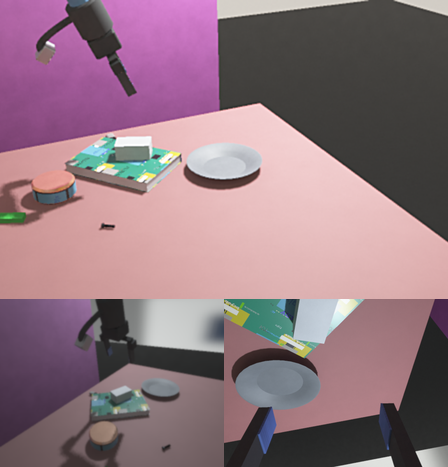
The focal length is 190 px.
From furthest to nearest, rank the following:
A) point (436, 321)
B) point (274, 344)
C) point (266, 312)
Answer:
point (436, 321), point (274, 344), point (266, 312)

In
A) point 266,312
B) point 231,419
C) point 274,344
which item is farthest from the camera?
point 231,419

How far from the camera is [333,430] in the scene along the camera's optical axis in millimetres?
2799

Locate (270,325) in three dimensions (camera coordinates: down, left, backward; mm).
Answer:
(-83, 94, -277)

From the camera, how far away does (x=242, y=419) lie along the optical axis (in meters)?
0.508

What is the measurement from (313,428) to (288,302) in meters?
2.531

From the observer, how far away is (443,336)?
1626mm

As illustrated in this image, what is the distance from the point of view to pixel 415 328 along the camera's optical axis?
35.0cm

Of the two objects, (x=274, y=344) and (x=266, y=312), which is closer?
(x=266, y=312)

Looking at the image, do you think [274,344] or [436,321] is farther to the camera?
[436,321]

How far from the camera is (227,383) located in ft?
1.283

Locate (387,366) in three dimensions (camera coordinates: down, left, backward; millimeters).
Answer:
(-37, -115, -424)

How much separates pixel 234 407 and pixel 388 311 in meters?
0.398

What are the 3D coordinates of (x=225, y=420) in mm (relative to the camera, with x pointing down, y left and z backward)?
(96, 285, -499)

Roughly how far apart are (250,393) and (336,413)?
0.807 ft

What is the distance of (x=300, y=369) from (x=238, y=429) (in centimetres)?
31.3

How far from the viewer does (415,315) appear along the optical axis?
0.328m

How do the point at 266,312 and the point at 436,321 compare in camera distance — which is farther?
the point at 436,321

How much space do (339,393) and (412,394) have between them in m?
2.070

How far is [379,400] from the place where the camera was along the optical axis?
0.537m

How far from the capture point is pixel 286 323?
10.91 inches

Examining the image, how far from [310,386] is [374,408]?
0.778 feet

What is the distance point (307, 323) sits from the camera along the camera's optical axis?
0.242m
